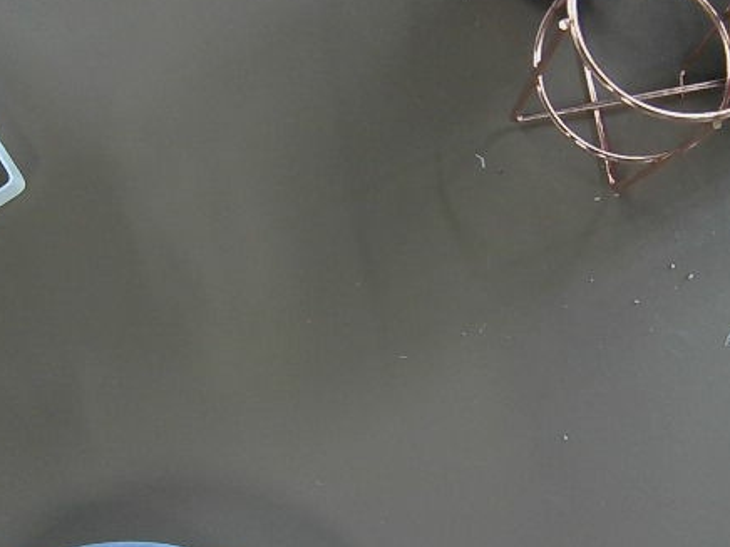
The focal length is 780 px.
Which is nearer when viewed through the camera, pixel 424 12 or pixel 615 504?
pixel 615 504

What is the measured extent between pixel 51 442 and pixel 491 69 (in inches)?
11.35

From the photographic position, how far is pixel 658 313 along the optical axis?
38.6cm

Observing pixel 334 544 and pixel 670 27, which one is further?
pixel 670 27

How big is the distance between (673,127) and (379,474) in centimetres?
23.1

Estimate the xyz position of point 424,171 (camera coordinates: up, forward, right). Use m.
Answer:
(0.052, 0.394, 0.030)

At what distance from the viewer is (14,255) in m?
0.391

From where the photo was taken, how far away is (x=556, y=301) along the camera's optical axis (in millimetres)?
387

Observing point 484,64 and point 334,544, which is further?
point 484,64

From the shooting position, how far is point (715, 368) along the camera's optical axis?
1.258 feet

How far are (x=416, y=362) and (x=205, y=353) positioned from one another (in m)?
0.105

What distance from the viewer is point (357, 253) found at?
0.390 metres

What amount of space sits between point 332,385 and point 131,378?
0.325ft

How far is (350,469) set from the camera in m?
0.379

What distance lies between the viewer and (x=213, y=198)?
1.290 feet

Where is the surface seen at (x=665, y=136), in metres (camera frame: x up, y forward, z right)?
(0.070, 0.396, 0.153)

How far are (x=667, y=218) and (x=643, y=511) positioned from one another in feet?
0.481

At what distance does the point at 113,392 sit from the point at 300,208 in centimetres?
13.0

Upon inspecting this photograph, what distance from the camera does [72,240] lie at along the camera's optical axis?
39.1cm

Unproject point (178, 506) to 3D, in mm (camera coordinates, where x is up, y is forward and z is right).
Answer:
(-114, 378, -91)

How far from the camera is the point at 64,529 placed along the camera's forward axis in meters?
0.377
